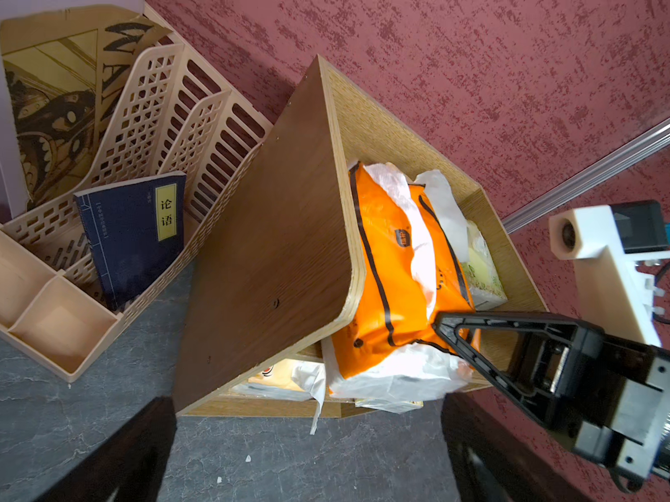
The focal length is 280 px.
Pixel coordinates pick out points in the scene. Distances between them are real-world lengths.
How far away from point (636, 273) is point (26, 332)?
1.908 feet

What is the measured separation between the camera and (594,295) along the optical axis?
206 millimetres

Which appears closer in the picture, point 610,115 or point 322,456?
point 322,456

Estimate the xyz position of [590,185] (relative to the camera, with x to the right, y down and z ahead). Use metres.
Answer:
(0.634, -0.154, 0.767)

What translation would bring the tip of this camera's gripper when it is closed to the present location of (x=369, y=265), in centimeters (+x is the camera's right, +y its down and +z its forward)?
(3.4, -4.0, 11.7)

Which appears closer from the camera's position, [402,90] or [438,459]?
[402,90]

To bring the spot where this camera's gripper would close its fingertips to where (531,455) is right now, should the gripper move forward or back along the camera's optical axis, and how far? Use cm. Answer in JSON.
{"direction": "back", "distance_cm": 2.4}

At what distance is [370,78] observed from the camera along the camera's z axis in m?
0.509

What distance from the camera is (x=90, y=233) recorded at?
0.315m

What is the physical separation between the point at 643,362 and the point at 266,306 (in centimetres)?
22.5

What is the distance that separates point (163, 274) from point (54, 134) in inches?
7.82

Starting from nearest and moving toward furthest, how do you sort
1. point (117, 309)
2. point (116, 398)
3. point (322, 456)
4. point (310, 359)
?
point (310, 359) → point (116, 398) → point (117, 309) → point (322, 456)

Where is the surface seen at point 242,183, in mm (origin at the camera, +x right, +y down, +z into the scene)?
(-132, -90, 388)

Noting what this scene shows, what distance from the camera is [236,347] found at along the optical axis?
9.81 inches

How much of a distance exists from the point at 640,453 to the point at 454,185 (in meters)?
0.347

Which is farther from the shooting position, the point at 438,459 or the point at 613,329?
the point at 438,459

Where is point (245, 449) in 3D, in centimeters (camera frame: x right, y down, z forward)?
(-14.2, 29.1, 43.1)

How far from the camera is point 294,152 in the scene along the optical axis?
262 mm

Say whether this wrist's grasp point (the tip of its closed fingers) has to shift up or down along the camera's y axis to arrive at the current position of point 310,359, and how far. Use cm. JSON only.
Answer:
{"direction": "down", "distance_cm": 4.4}

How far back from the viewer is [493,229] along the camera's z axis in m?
0.427

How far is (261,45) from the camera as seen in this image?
447mm

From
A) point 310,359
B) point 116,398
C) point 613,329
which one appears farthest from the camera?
point 116,398

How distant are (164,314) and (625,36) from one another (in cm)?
88.1

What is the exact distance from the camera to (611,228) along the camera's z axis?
0.195 m

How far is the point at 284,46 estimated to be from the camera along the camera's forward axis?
45.4cm

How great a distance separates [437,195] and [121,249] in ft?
1.375

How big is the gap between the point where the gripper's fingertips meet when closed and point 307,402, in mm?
469
